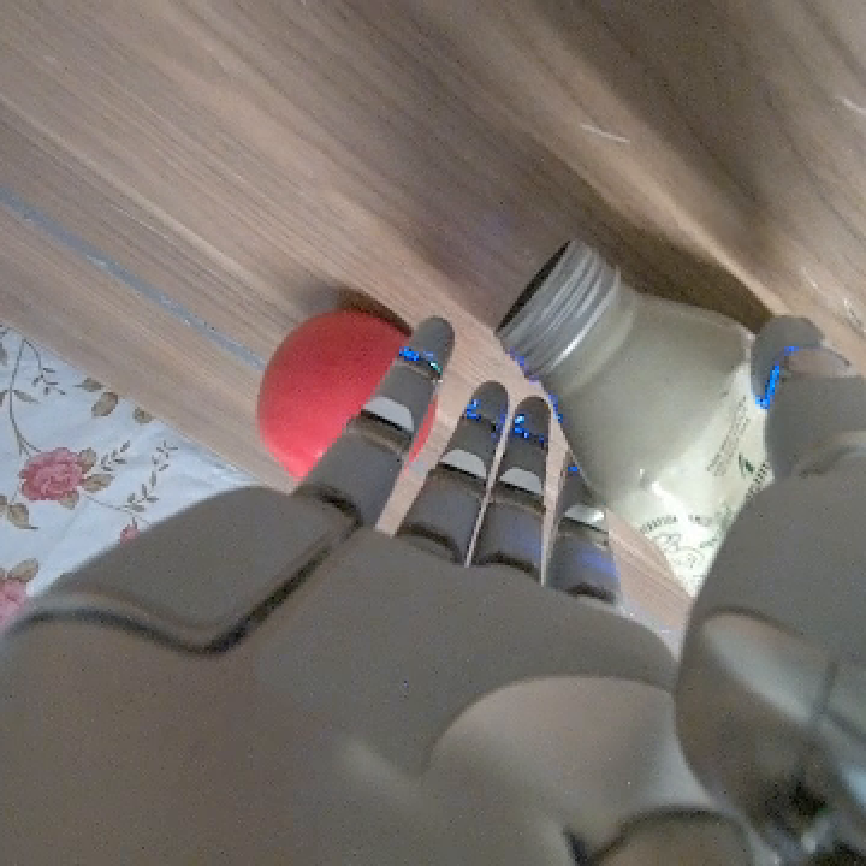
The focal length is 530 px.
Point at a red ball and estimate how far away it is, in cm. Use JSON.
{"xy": [335, 357], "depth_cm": 21.7}
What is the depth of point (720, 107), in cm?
12.8
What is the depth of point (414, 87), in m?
0.155
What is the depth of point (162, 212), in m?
0.250
